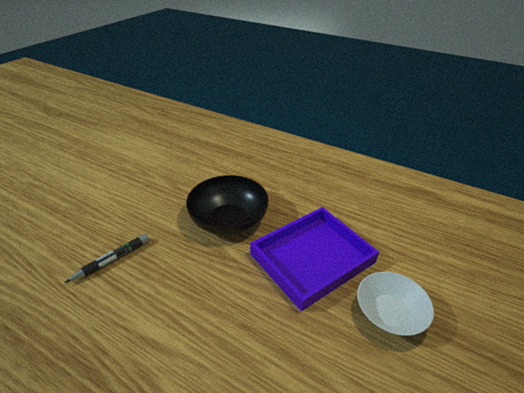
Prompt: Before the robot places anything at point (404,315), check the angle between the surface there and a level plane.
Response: 1 deg.

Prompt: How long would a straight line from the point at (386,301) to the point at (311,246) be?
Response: 133 millimetres.

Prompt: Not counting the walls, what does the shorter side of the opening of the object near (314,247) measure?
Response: 110 millimetres.

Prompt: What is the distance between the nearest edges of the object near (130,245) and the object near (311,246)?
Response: 159 millimetres.

